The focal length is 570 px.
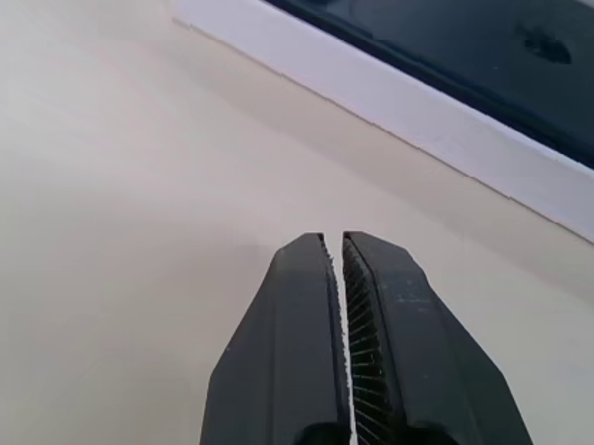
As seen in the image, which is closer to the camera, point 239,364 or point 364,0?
point 239,364

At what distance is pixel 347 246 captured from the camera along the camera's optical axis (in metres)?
0.091

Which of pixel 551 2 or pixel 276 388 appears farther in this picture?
pixel 551 2

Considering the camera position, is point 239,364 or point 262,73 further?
point 262,73

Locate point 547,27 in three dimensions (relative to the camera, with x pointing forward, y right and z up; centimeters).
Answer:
(15.5, 6.9, 5.4)

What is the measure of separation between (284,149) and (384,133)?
0.029m

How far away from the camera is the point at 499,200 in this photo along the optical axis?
0.146 metres

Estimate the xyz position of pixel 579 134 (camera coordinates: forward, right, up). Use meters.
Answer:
(0.129, 0.065, 0.020)

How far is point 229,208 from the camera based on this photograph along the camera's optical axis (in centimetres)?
12.7

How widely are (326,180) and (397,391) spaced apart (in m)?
0.082

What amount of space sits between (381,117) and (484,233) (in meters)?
0.039

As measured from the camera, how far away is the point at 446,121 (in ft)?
0.457

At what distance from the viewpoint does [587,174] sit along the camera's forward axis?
13.1 cm

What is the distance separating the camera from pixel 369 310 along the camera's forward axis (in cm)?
7.3

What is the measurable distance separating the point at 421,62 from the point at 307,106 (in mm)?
32

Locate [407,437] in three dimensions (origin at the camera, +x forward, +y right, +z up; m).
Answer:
(0.060, 0.012, -0.023)

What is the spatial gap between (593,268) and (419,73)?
0.211 feet

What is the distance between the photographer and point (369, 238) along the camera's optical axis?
9.3 cm

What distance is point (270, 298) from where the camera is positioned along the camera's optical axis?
0.243 ft

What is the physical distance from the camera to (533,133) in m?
0.132

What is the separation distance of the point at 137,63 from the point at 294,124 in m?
0.046
